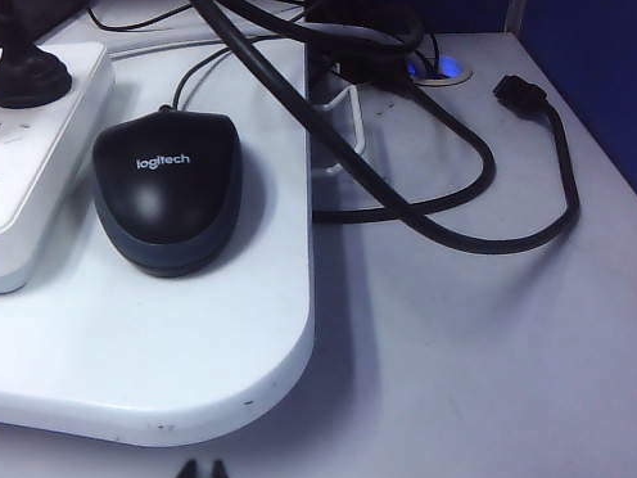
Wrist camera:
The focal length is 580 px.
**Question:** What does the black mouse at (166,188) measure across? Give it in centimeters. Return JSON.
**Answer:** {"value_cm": 5.6}

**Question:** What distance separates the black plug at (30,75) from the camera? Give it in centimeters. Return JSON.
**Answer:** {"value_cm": 26.9}

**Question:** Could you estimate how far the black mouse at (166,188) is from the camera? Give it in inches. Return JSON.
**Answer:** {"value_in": 8.3}

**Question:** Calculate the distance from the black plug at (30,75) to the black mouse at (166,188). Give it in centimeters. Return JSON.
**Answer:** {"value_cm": 10.8}

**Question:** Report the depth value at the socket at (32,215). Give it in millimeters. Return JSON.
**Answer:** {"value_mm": 216}

